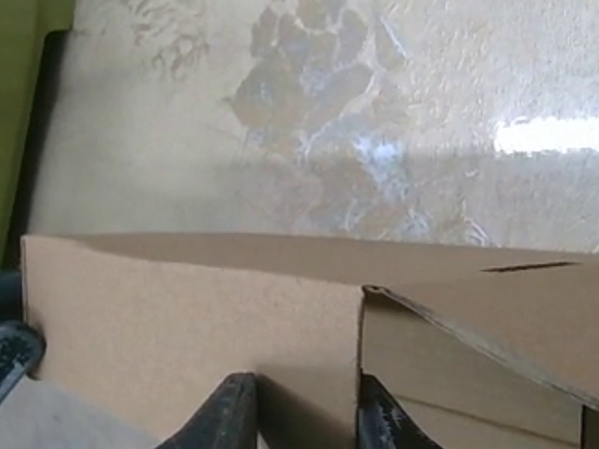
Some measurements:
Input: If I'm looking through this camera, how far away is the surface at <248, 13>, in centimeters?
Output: I'd say 30.4 centimeters.
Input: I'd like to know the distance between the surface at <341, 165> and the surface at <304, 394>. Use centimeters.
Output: Somewhere around 14.0 centimeters.
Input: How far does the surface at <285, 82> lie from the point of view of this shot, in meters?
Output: About 0.285 meters from the camera.
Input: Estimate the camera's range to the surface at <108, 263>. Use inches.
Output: Estimated at 7.7 inches.
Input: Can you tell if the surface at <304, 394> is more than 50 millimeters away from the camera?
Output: yes
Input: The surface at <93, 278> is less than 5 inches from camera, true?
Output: no
